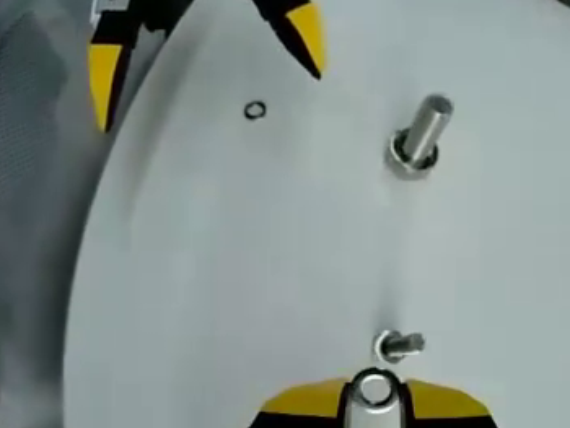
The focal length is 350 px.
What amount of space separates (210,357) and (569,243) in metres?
0.274

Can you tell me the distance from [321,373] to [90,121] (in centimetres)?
25.6

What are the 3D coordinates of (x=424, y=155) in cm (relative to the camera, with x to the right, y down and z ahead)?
(8.9, -3.9, 20.9)

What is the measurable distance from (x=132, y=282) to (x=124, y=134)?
12.2 centimetres

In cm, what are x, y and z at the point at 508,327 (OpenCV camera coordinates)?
(14.4, 7.6, 18.3)

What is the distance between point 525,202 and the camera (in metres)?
0.218

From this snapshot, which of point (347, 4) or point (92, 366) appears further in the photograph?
point (347, 4)

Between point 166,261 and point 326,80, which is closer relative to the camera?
point 166,261

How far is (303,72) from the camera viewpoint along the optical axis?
0.273 m

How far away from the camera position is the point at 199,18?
0.316 metres

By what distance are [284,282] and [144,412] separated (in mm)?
125

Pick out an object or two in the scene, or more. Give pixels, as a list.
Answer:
- small washer [375, 389]

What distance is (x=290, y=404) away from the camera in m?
0.084

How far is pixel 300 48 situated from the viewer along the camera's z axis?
19.3cm

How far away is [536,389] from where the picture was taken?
0.163 metres

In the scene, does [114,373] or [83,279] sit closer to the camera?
[114,373]

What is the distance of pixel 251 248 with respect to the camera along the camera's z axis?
0.215 metres

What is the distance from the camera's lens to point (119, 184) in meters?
0.239
